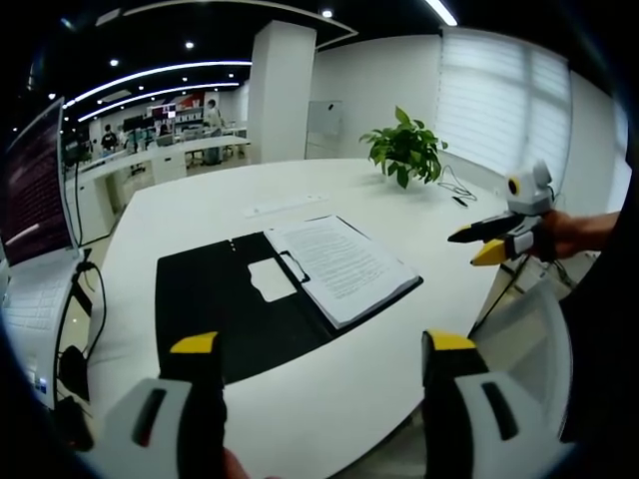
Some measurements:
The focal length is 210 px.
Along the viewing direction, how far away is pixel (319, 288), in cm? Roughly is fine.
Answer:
35 centimetres.
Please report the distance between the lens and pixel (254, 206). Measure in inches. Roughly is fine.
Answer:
25 inches.
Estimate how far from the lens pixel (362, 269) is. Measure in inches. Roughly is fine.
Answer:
16 inches.
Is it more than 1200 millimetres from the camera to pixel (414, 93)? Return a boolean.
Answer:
True
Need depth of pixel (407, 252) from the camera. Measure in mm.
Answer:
483 millimetres.
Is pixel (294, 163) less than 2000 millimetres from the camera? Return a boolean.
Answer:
True
